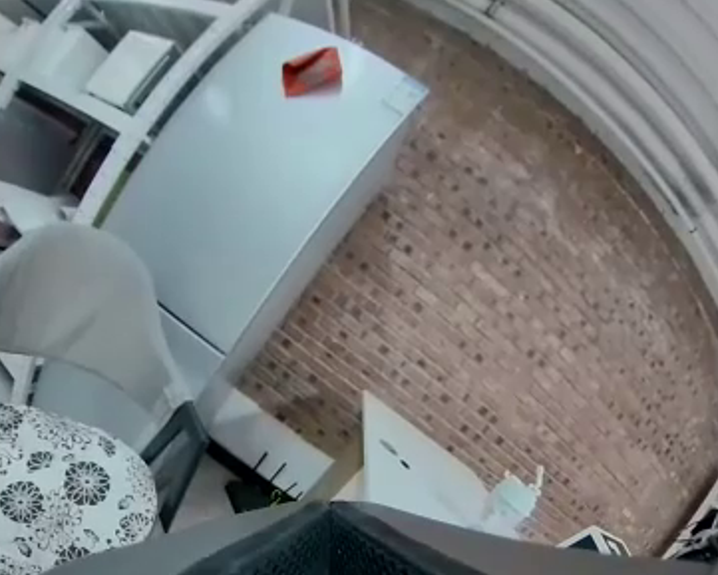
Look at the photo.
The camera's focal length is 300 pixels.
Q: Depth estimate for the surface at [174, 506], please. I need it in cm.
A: I'd estimate 38.8 cm.
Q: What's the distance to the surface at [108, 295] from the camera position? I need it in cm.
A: 49.0 cm, roughly.
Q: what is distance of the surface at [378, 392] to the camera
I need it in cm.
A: The camera is 127.9 cm from the surface at [378, 392].
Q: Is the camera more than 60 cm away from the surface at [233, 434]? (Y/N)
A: Y
